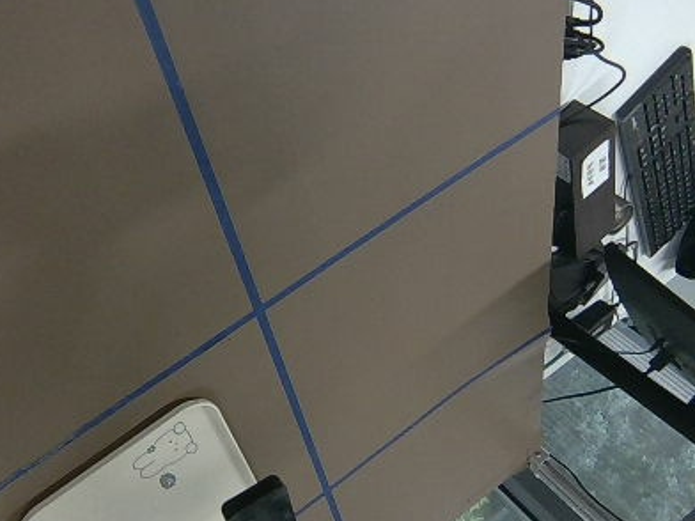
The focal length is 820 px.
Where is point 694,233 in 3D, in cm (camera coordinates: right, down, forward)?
(65.1, -5.1, 159.1)

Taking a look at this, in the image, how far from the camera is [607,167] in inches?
44.48

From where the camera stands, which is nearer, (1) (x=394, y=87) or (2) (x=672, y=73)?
(1) (x=394, y=87)

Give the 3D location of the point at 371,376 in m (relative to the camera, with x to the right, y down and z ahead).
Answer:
(0.028, 0.138, 0.979)

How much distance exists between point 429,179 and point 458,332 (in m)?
0.283

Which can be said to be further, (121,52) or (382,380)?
(382,380)

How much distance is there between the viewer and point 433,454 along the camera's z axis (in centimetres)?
121.1

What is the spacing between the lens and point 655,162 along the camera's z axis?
1.325 meters

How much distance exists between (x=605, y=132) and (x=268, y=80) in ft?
1.951

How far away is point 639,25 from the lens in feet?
3.552

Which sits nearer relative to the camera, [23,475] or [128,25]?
[128,25]

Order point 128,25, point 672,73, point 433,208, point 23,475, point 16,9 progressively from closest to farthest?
point 16,9 < point 128,25 < point 23,475 < point 433,208 < point 672,73

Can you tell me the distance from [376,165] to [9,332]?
0.352 metres

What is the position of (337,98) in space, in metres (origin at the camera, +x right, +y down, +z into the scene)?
(-0.008, -0.135, 0.686)

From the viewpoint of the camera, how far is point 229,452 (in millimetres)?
880

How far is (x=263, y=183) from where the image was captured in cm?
68.9

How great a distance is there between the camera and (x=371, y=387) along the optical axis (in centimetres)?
99.2

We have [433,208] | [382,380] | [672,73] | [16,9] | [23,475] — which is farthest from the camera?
[672,73]

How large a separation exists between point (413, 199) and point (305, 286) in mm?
140

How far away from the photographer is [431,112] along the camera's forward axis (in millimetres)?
772

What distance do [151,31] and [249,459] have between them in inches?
20.97

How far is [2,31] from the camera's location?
0.483 meters

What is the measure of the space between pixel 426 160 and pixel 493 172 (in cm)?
11.5
